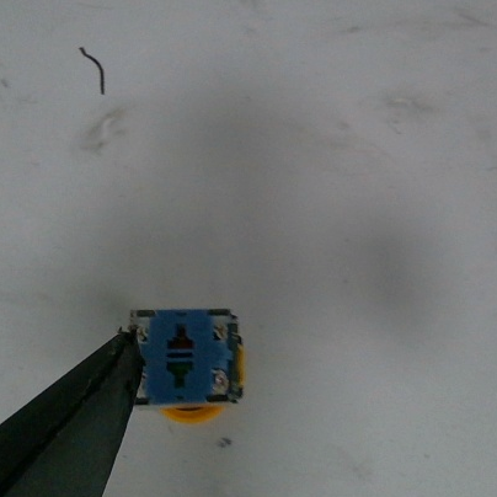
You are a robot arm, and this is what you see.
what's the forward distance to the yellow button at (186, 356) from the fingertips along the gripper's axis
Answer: 3.5 centimeters
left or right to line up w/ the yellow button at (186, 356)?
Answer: left
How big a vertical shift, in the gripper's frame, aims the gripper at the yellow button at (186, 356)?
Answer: down 4.0 centimeters
